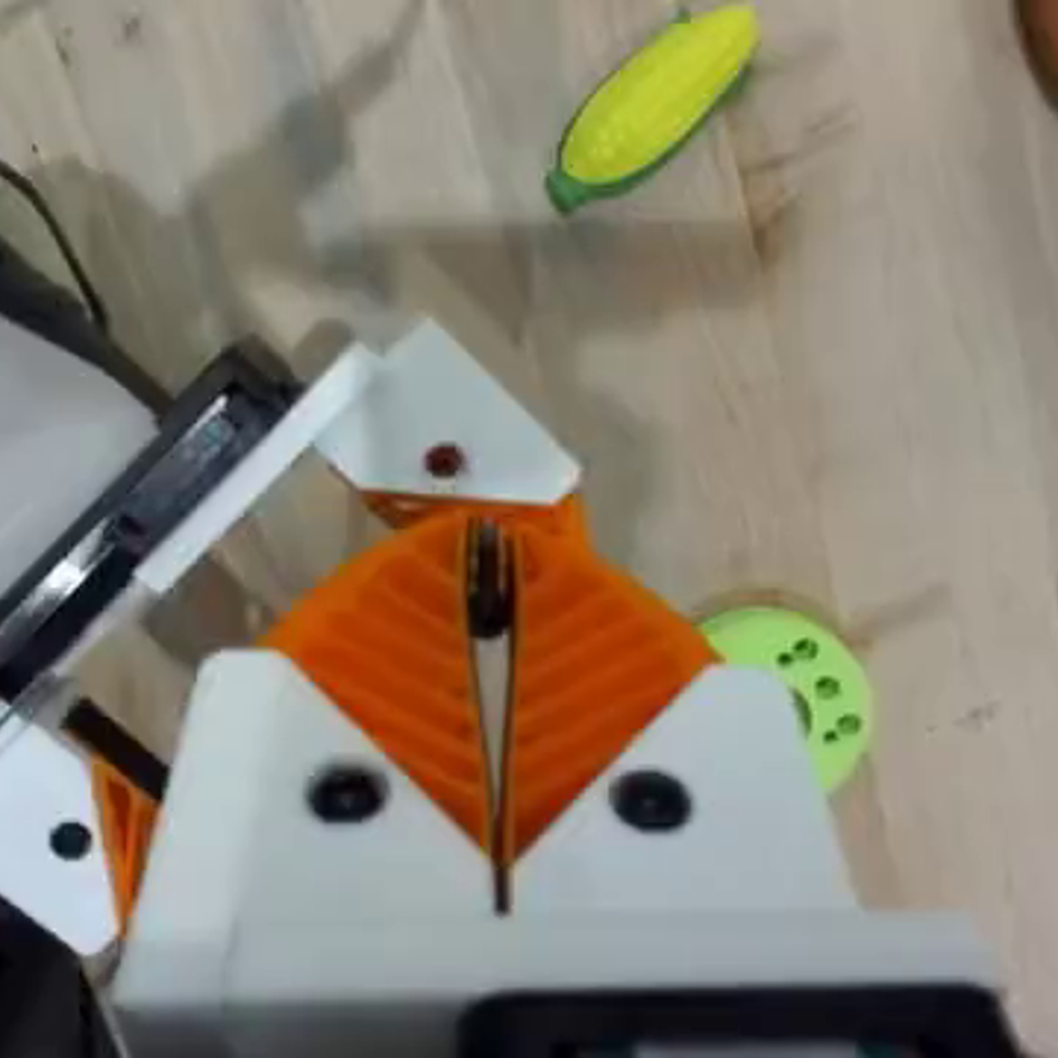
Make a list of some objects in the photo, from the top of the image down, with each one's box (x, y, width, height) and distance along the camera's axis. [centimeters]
yellow toy corn: [547, 3, 211, 212], 37.1 cm
green plastic disc: [699, 605, 174, 189], 44.1 cm

